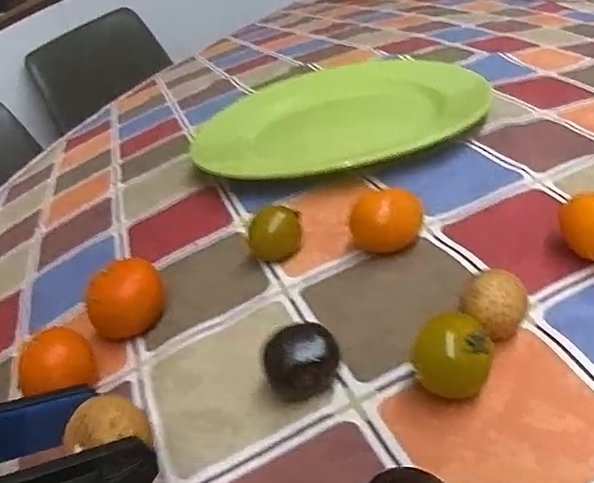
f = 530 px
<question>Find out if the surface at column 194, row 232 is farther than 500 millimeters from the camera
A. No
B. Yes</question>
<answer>A</answer>
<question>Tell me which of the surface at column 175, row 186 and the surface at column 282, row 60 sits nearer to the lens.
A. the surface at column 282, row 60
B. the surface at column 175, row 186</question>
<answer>B</answer>
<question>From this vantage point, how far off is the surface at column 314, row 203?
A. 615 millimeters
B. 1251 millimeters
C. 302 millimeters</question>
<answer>C</answer>
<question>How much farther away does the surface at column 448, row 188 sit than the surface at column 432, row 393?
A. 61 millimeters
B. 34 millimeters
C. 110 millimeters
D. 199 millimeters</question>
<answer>C</answer>
